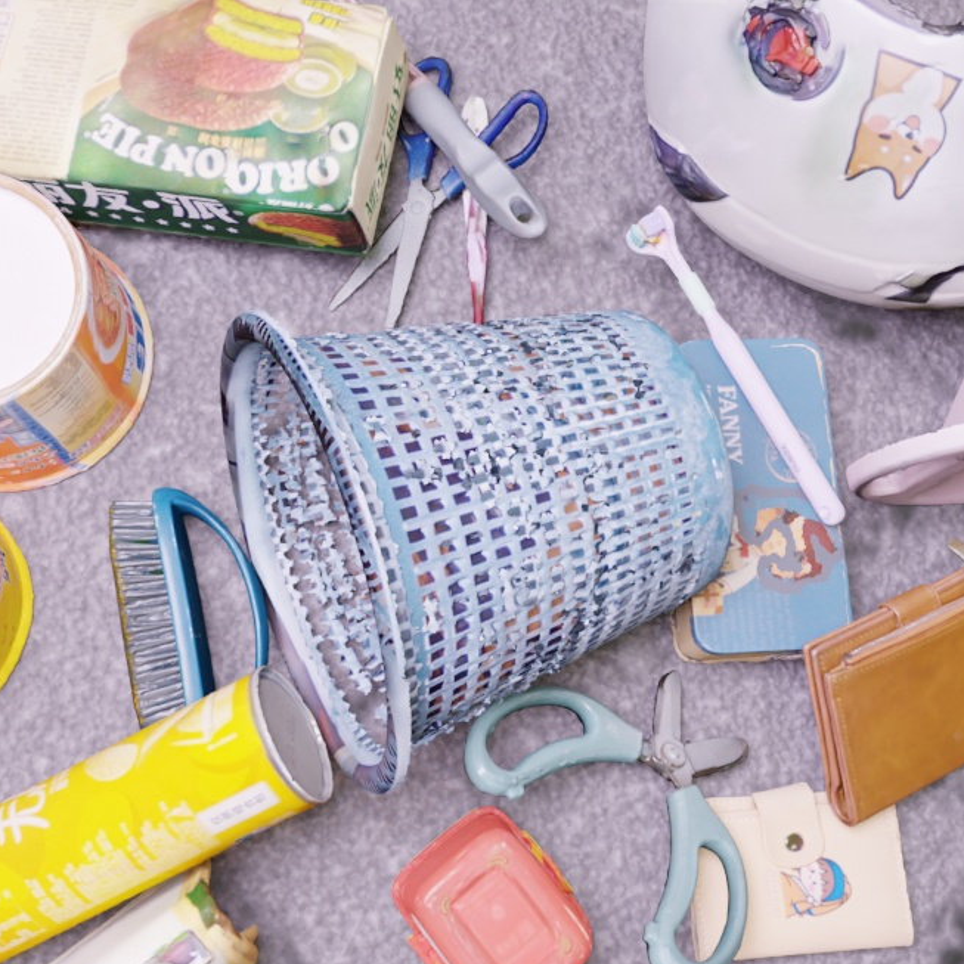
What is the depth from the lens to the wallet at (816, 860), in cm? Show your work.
Opposite edges: (690, 906), (910, 906)
True size across the line of sight ≈ 11.5 cm
Size in the image = 910 - 690 = 220 px
Focal length ≈ 1350 px
Distance = focal length · true size / size in the image = 1350 · 11.5 / 220 = 70.6 cm
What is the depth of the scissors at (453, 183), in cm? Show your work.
Opposite edges: (430, 57), (338, 307)
True size across the line of sight ≈ 15.0 cm
Size in the image = √((430 - 338)² + (307 - 57)²) = 266 px
Distance = focal length · true size / size in the image = 1350 · 15.0 / 266 = 76.1 cm
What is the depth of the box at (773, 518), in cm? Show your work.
Opposite edges: (759, 338), (759, 660)
True size across the line of sight ≈ 17.4 cm
Size in the image = 660 - 338 = 322 px
Distance = focal length · true size / size in the image = 1350 · 17.4 / 322 = 73.0 cm
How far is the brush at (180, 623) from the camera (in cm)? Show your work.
Opposite edges: (164, 486), (197, 700)
True size across the line of sight ≈ 11.0 cm
Size in the image = √((197 - 164)² + (700 - 486)²) = 217 px
Distance = focal length · true size / size in the image = 1350 · 11.0 / 217 = 68.4 cm
